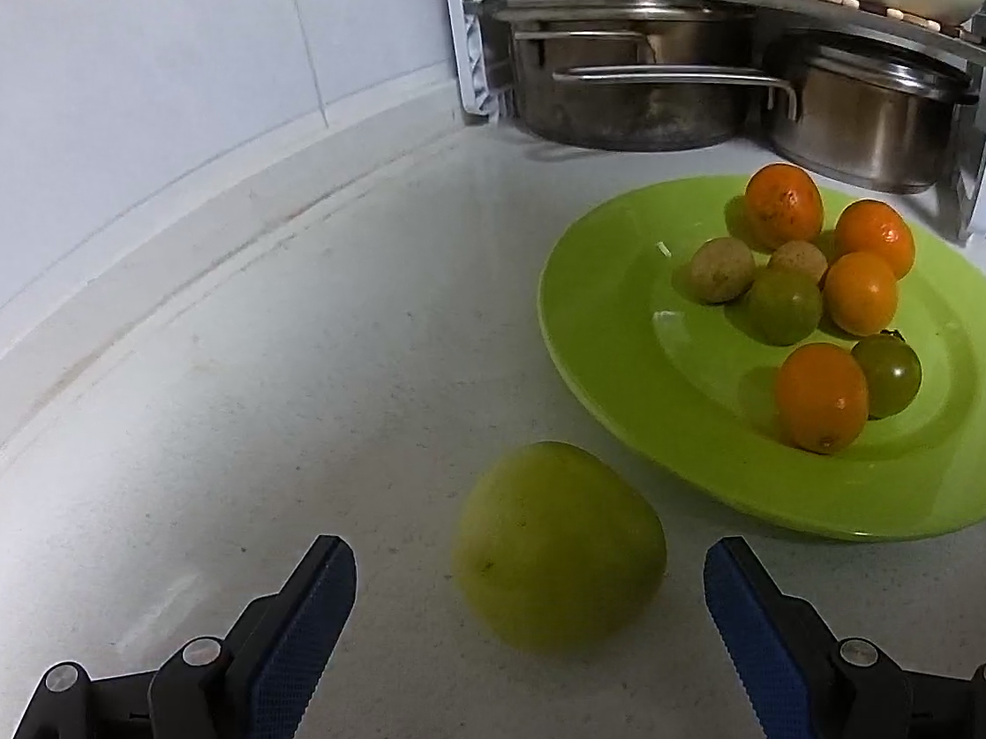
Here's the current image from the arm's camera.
[request] Looking at the picture, what's the actual width of the large green fruit at (562, 551)? Measure in cm. Round it.
[reply] Around 4cm
[request] Nearer to camera: the large green fruit at (562, 551), or the green plate?
[reply] The large green fruit
[request] how far apart the green plate at (666, 368) and the large green fruit at (562, 551)
Measure in cm. Round it.
[reply] Around 10cm
